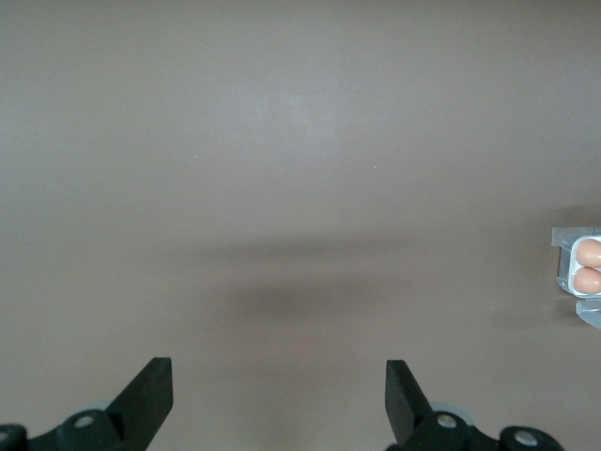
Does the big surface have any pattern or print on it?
No, it's plain grey-beige, with just soft shadows and a few tiny specks.

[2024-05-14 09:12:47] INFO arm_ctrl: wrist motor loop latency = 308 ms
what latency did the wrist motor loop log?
308 ms

What's the distance to point (432, 223) from the camera position in mm?
I'd estimate 578 millimeters.

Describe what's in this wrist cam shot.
Two black gripper fingers reach in from the bottom over a mostly bare, plain grey-beige surface, with a clear container of brown egg-like items cut off at the right edge.

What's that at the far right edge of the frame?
A clear plastic container holding brown, egg-like items, partly cut off by the frame.

